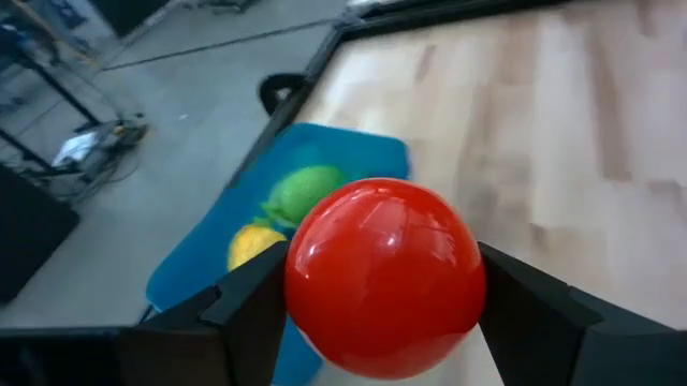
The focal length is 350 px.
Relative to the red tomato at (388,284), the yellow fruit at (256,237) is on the left in the image.
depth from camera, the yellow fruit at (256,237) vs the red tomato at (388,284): farther
